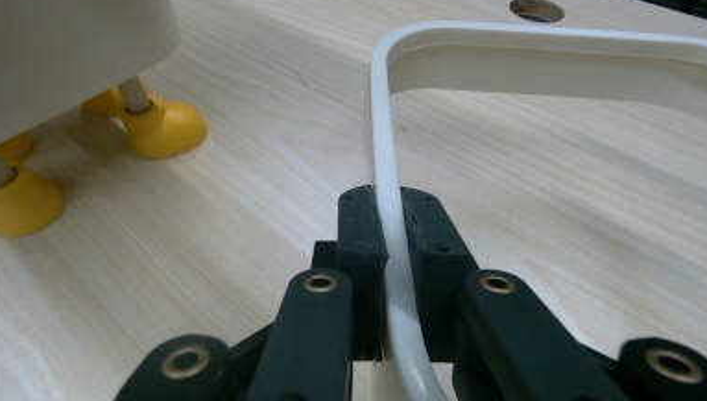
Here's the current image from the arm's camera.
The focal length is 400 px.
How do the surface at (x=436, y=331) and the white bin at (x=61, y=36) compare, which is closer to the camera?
The surface at (x=436, y=331)
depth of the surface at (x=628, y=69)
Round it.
18 centimetres
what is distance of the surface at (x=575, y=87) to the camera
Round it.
19 centimetres
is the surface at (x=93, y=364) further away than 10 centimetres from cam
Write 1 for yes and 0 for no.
1
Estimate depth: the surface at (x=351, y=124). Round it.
27 centimetres
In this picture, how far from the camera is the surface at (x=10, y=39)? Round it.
13 centimetres
